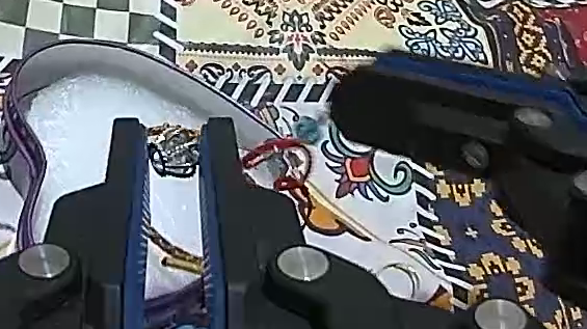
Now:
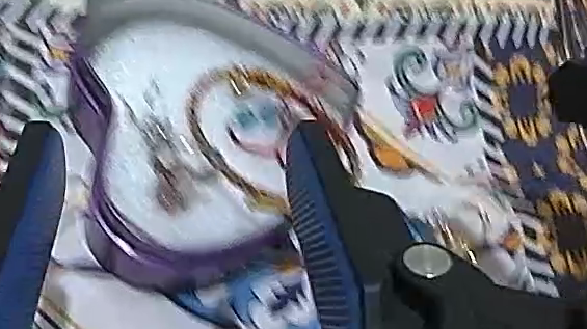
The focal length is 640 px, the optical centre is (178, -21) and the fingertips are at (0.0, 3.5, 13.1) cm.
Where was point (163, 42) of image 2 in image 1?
[98, 94]
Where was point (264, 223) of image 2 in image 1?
[188, 280]
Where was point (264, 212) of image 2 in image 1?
[189, 267]
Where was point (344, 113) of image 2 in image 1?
[276, 173]
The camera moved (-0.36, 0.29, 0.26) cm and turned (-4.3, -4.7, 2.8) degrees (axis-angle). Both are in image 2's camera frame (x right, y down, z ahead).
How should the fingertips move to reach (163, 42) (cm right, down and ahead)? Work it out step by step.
Match in image 1: (98, 94)
Lens distortion: small
Corrected for the turn = (98, 94) rotated by (4.3, 4.7, -2.8) degrees = (156, 47)
Parallax in x = 156 - 163 = -7 px, too small to triangulate
Depth by eye ≈ 23.2 cm
Right of the camera = (x - centre x) × depth / focal length = (163 - 178) × 23.2 / 640 = -0.5 cm
Down from the camera = (y - centre y) × depth / focal length = (42 - (-21)) × 23.2 / 640 = 2.3 cm
Offset = (right, down, depth) - fingertips = (-0.5, 2.3, 23.2) - (0.0, 3.5, 13.1) = (-0.5, -1.2, 10.1) cm
If I closed now, would that point be between the fingertips? no
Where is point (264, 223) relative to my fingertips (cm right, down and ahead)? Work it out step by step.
Match in image 1: (188, 280)
Lens distortion: too large to triangulate
Depth by eye ≈ 17.5 cm
Right of the camera ≈ 2.5 cm
Down from the camera ≈ 7.1 cm
Offset = (right, down, depth) - fingertips = (2.5, 7.1, 17.5) - (0.0, 3.5, 13.1) = (2.5, 3.6, 4.4) cm
If I closed now, would that point be between the fingertips? no
